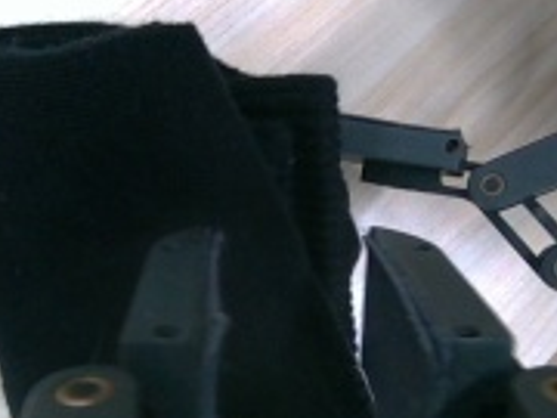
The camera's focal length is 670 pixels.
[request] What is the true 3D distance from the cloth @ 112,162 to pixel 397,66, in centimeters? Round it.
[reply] About 11 cm.
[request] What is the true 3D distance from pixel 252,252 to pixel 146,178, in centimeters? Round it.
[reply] About 2 cm.
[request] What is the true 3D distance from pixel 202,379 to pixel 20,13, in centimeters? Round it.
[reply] About 11 cm.
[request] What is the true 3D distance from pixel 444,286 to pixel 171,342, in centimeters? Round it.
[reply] About 4 cm.
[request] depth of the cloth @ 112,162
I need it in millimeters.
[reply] About 91 mm.
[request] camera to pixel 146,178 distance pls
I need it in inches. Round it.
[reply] About 4 in.
